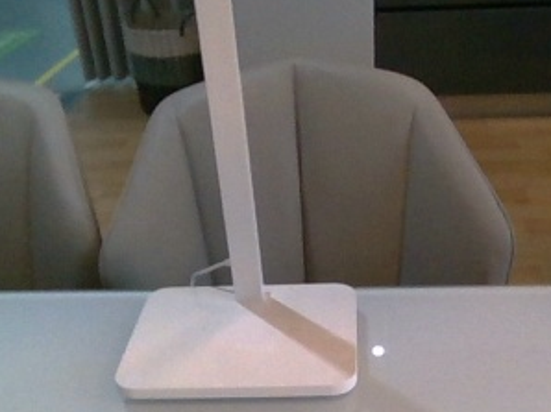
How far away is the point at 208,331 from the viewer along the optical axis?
729mm

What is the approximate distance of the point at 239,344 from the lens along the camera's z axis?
705mm

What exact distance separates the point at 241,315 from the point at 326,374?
0.133m

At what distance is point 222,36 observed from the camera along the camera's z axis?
650mm

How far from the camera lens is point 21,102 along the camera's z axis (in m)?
0.973

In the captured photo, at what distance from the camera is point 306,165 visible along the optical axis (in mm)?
950

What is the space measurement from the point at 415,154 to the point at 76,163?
0.428 metres

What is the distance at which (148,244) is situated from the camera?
88.2 cm

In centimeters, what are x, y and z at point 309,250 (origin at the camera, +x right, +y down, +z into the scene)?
(4.6, 5.9, 96.7)

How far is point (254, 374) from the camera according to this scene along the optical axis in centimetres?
66.2

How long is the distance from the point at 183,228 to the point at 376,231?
241 mm

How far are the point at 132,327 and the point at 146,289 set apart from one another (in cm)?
9.0

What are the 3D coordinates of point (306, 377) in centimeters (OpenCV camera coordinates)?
(2.7, 15.5, 65.1)

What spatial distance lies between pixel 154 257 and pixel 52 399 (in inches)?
9.34

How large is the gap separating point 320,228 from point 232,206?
0.942 feet

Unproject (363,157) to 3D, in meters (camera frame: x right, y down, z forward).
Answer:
(0.110, -0.059, 0.926)

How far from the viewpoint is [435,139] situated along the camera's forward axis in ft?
2.943

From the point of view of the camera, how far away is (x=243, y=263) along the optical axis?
0.724 metres
